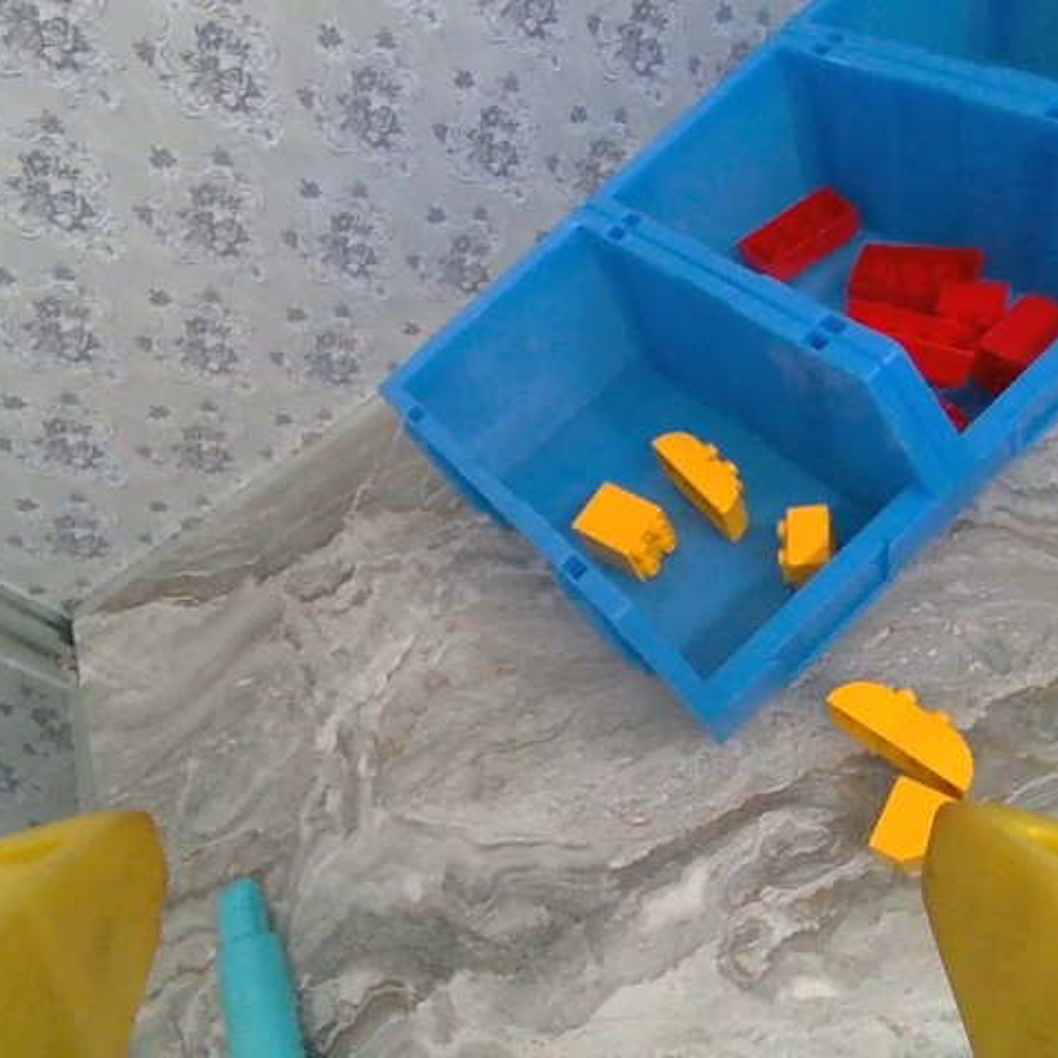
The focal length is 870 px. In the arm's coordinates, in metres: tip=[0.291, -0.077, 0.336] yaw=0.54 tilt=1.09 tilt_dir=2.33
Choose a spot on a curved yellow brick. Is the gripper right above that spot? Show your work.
Curved yellow brick: pixel (708, 479)
Going straight down, the gripper lands at: (851, 1043)
Offset right in the picture ≈ -0.018 m
Offset up in the picture ≈ 0.251 m
Picture right, in the arm's axes = (cos(yaw), sin(yaw)) = (cos(0.54), sin(0.54)) = (0.858, 0.514)
Picture up, in the arm's axes = (-sin(yaw), cos(yaw)) = (-0.514, 0.858)
Move = offset right · picture right + offset up · picture up = -0.018 · (0.858, 0.514) + 0.251 · (-0.514, 0.858) = (-0.144, 0.206) m
Goal = tip + move = (0.291, -0.077) + (-0.144, 0.206) = (0.147, 0.129) m
Distance to move = √((-0.144)² + 0.206²) = 0.251 m
Lined up (within 0.02 m)? 0.251 ≥ 0.02, so no
